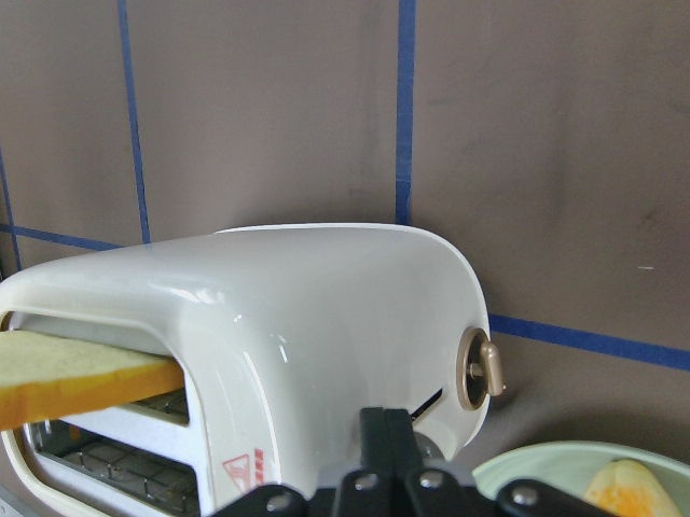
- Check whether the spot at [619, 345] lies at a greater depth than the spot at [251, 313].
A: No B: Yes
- B
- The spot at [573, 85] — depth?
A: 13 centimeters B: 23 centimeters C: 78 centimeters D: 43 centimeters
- B
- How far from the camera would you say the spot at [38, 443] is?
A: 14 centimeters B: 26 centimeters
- B
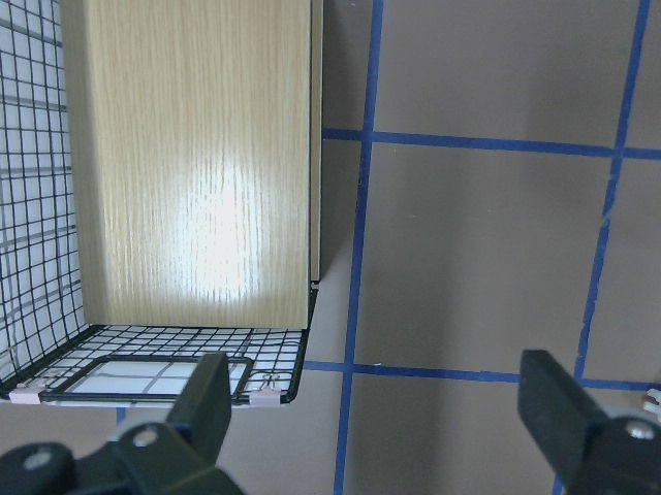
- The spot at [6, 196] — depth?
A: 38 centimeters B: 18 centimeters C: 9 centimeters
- A
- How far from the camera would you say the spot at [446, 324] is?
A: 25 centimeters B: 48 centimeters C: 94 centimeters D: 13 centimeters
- B
